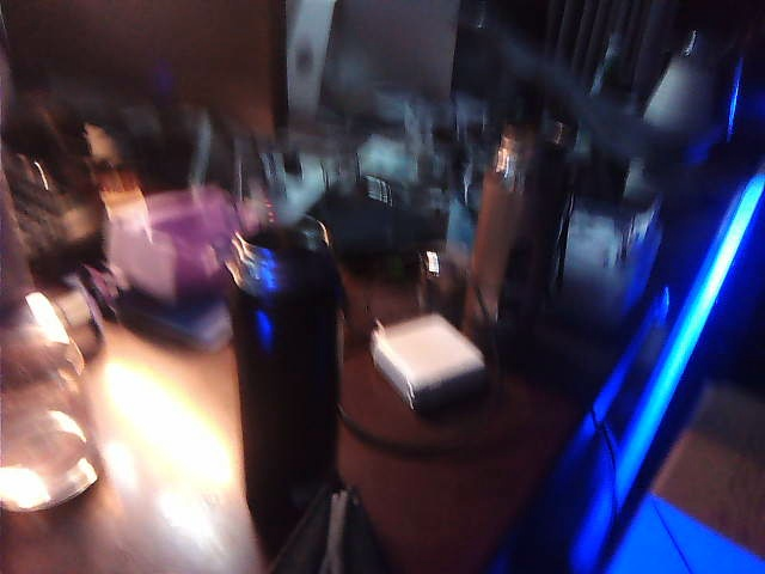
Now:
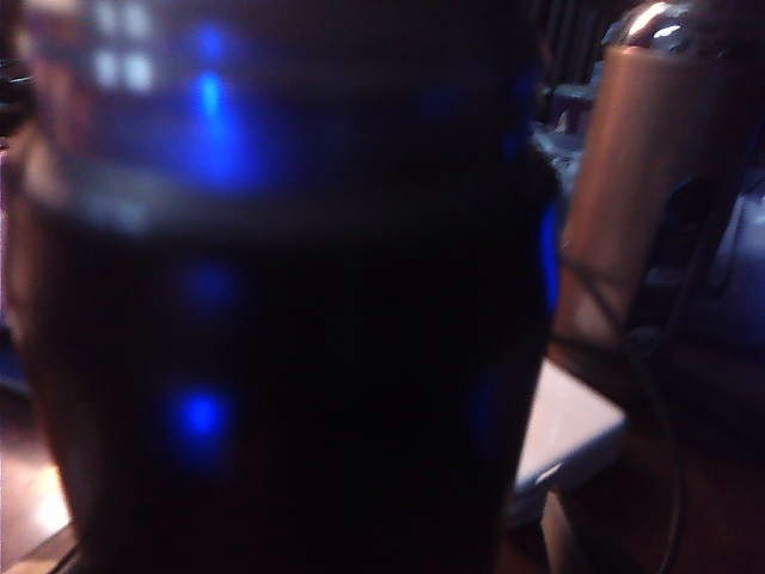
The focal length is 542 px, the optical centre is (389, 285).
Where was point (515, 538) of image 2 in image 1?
[415, 415]
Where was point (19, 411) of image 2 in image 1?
[177, 347]
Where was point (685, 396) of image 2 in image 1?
[537, 360]
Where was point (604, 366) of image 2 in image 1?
[486, 340]
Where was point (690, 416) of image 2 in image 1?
[534, 371]
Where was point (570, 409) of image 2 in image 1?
[455, 359]
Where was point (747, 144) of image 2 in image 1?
[548, 228]
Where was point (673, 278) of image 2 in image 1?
[517, 294]
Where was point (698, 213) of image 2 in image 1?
[525, 262]
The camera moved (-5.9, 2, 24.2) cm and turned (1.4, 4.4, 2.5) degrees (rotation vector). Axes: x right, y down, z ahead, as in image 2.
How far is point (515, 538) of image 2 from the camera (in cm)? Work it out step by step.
Match in image 1: (415, 415)
Lens distortion: small
Without the rotation = (415, 415) rotated by (-1.4, -4.4, -2.5) degrees = (379, 429)
Disparity in x = 379 - 515 = -136 px
Pixels from centre = 379 - 389 = -10 px
Depth = (focal length · move right - pixels from centre · move ahead) / disparity = (542 · (-5.9) - (-10) · 24.2) / (-136) = (-3197.8 - (-242)) / (-136) = -2955.8 / (-136) = 21.7 cm
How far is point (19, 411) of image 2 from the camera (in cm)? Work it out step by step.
Match in image 1: (177, 347)
Lens distortion: small
Without the rotation = (177, 347) rotated by (-1.4, -4.4, -2.5) degrees = (130, 373)
Disparity in x = 130 - 19 = 111 px
Pixels from centre = 130 - 389 = -259 px
Depth = (focal length · move right - pixels from centre · move ahead) / disparity = (542 · (-5.9) - (-259) · 24.2) / 111 = (-3197.8 - (-6267.8)) / 111 = 3070 / 111 = 27.7 cm
